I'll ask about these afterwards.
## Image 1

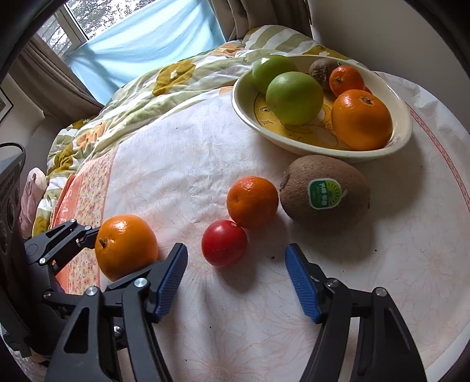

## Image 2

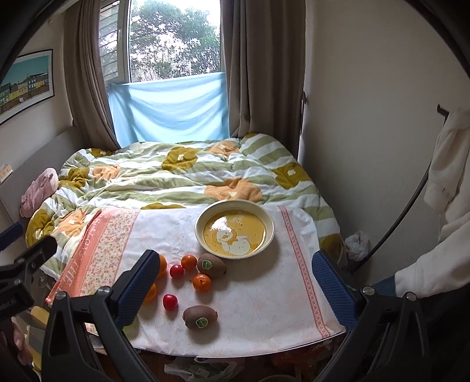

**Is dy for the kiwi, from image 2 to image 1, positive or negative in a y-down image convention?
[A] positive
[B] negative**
B

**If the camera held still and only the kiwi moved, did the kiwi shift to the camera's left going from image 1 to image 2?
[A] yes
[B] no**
A

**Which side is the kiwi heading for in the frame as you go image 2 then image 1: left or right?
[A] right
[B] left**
A

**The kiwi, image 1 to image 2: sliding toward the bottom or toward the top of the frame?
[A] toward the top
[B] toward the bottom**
B

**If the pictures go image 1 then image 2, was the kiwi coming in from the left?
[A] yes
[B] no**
B

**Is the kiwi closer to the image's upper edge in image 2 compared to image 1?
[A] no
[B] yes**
A

